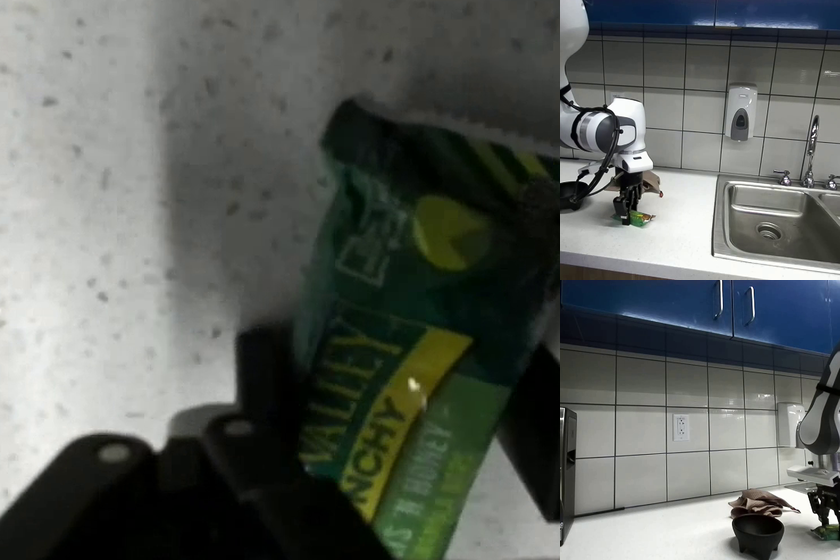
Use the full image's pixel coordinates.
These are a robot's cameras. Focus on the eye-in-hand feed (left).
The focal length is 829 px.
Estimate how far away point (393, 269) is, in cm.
13.9
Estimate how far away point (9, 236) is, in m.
0.161
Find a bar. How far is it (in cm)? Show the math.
Pixel: (409, 345)
Opposite edges: (307, 268), (522, 374)
Size in pixels = √((522 - 307)² + (374 - 268)²) = 240 px
Actual size ≈ 4.1 cm
Distance = focal length · actual size / size in pixels = 829 · 4.1 / 240 = 14.2 cm
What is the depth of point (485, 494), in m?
0.182
